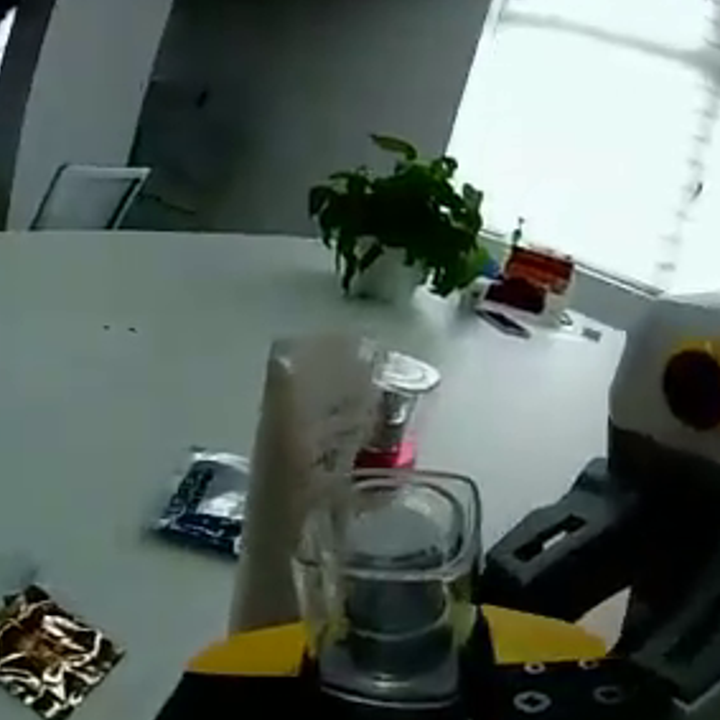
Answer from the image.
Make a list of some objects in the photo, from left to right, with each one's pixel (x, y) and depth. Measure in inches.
- office chair: [80, 197], 42.4 in
- dark blue packet: [207, 505], 13.6 in
- green potted plant: [395, 232], 39.2 in

